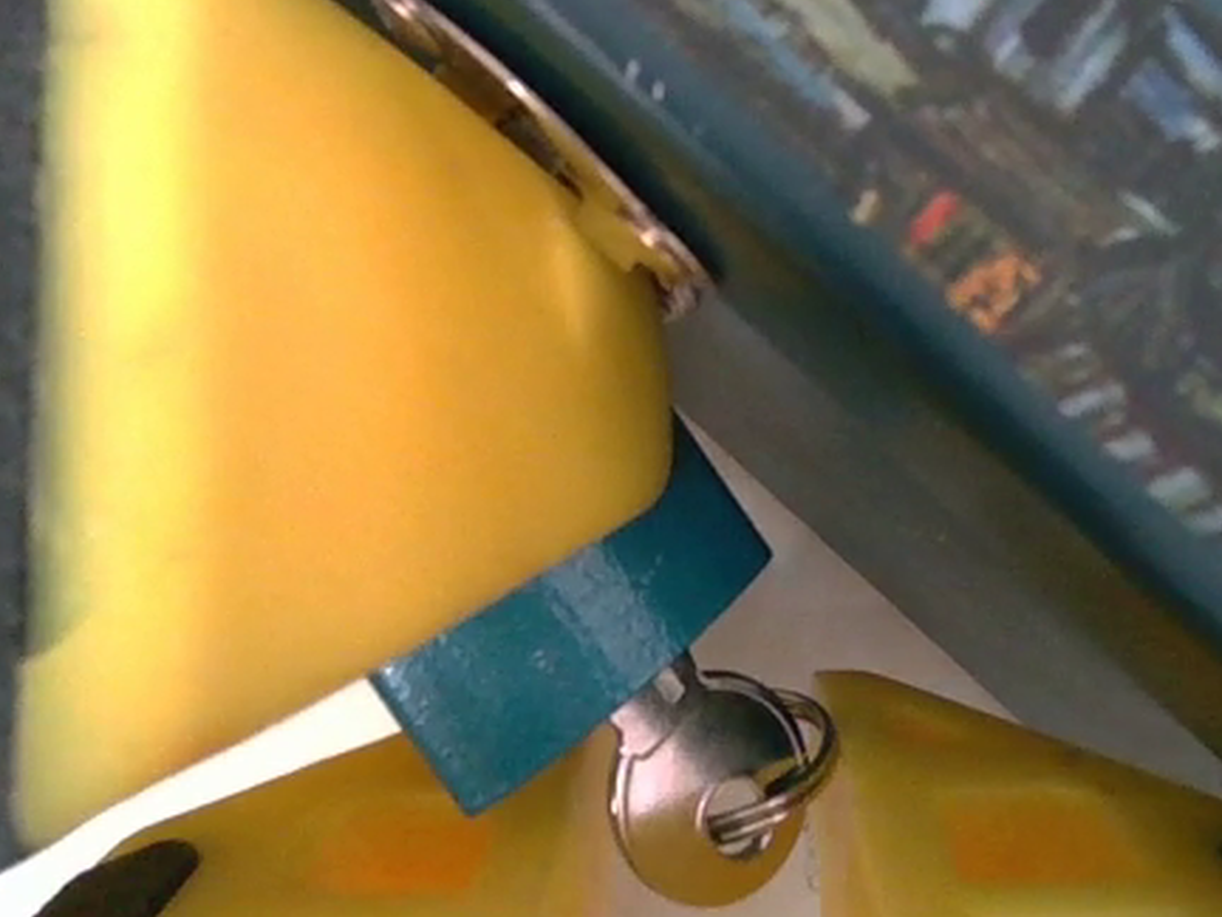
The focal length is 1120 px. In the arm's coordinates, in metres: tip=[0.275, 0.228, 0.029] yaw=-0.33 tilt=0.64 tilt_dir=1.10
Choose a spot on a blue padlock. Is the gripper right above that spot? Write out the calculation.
Blue padlock: at (502, 691)
Spot straight below the gripper: (715, 727)
Gap right in the image ≈ -0.016 m
Gap up in the image ≈ 0.008 m
Image right, in the arm's axes = (cos(yaw), sin(yaw)) = (cos(-0.33), sin(-0.33)) = (0.946, -0.324)
Image up, in the arm's axes = (-sin(yaw), cos(yaw)) = (0.324, 0.946)
Move = gap right * image right + gap up * image up = -0.016 * (0.946, -0.324) + 0.008 * (0.324, 0.946) = (-0.013, 0.013) m
New position = tip + move = (0.275, 0.228) + (-0.013, 0.013) = (0.262, 0.241) m
Length of the move = sqrt((-0.013)^2 + 0.013^2) = 0.018 m
Lined up (within 0.02 m)? 0.018 < 0.02, so yes
